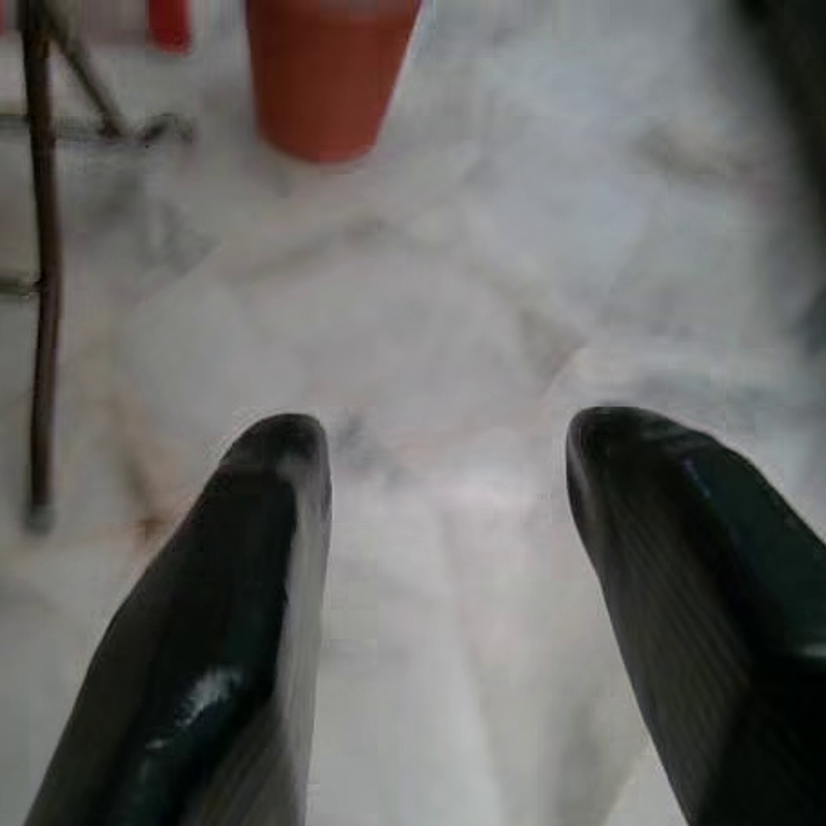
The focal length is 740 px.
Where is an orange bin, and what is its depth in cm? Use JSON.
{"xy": [329, 71], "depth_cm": 91.6}
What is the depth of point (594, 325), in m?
1.00
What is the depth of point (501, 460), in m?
0.87
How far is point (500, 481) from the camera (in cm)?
85.9
